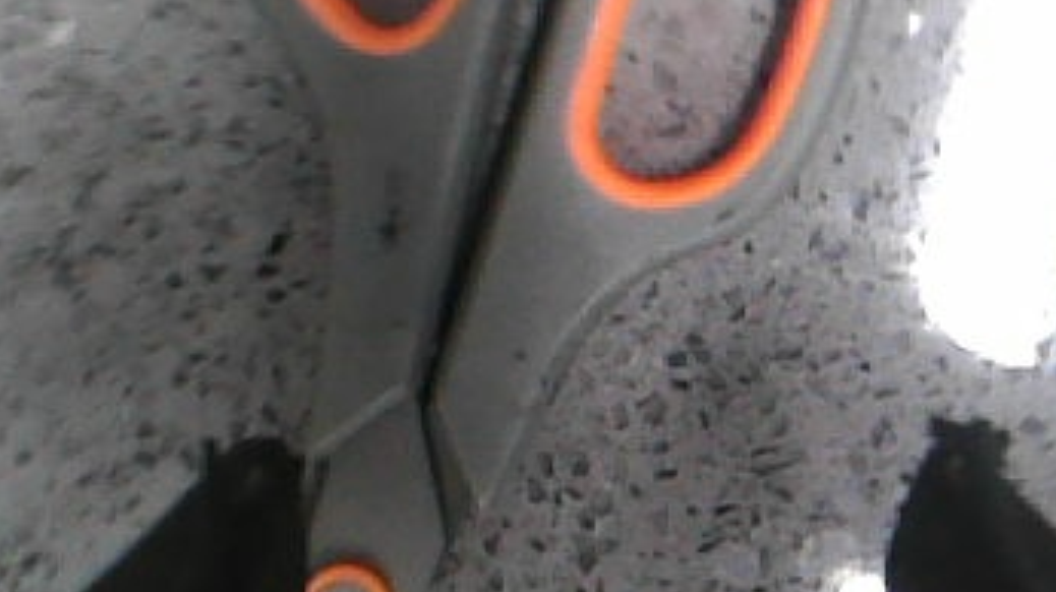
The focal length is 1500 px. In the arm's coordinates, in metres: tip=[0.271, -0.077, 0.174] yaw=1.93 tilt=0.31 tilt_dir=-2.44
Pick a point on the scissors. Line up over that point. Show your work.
Scissors: at (477, 270)
Spot straight below the gripper: (645, 369)
Gap right in the picture ≈ -0.018 m
Gap up in the picture ≈ 0.013 m
Picture right, in the arm's axes = (cos(yaw), sin(yaw)) = (cos(1.93), sin(1.93)) = (-0.352, 0.936)
Picture up, in the arm's axes = (-sin(yaw), cos(yaw)) = (-0.936, -0.352)
Move = gap right × picture right + gap up × picture up = -0.018 × (-0.352, 0.936) + 0.013 × (-0.936, -0.352) = (-0.006, -0.021) m
Goal = tip + move = (0.271, -0.077) + (-0.006, -0.021) = (0.265, -0.098) m
Length of the move = √((-0.006)² + (-0.021)²) = 0.022 m
Already lined up (within 0.02 m)? 0.022 ≥ 0.02, so no
